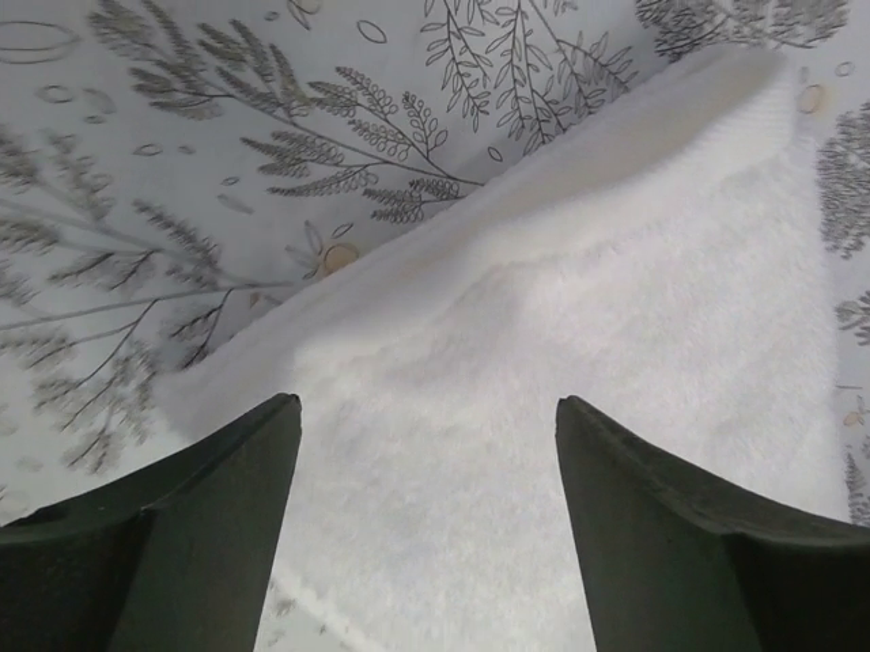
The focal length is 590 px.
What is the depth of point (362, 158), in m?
0.162
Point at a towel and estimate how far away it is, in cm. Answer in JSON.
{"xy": [613, 281], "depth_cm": 17.3}
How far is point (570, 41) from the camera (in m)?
0.163
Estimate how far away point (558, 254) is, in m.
0.165
